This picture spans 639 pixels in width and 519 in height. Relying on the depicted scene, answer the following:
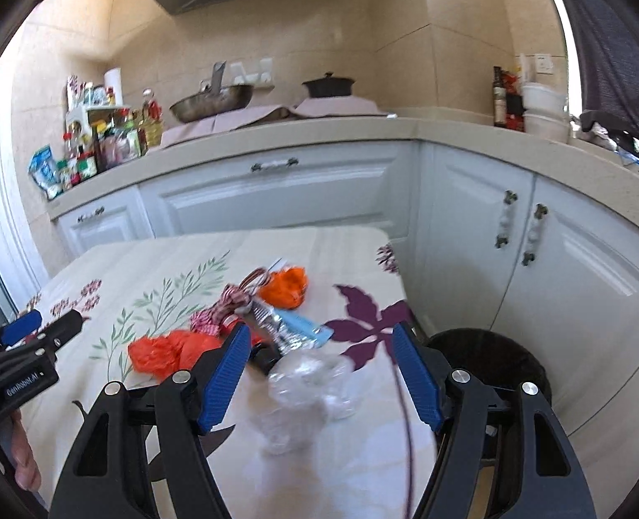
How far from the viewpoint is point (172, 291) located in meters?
0.303

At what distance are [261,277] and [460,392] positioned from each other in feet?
0.631

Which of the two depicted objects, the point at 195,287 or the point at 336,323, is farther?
the point at 195,287

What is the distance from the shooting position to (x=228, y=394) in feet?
0.274

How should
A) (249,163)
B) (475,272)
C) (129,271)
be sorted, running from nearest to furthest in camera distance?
1. (129,271)
2. (475,272)
3. (249,163)

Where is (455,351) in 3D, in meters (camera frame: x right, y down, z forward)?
(0.264, 0.179, 0.422)

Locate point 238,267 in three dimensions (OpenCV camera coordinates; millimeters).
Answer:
(-112, 10, 342)

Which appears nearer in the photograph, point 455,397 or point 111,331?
point 455,397

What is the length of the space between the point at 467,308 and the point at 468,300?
0.027 metres

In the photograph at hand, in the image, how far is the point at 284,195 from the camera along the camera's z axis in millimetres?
664

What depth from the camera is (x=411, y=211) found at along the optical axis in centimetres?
76.4

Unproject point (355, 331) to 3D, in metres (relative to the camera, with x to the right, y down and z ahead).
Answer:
(0.033, 0.065, 0.224)

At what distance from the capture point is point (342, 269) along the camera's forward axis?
315mm

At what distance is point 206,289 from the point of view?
0.303 meters

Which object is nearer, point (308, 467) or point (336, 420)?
point (308, 467)

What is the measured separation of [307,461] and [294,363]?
69 mm

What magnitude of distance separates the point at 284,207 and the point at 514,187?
0.558 metres

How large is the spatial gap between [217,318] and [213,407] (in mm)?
162

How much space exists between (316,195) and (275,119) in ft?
0.798

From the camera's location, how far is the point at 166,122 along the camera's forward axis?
2.895ft

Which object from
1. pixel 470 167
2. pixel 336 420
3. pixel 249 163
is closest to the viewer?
pixel 336 420

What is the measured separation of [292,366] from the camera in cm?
15.5

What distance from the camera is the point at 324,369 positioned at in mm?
156
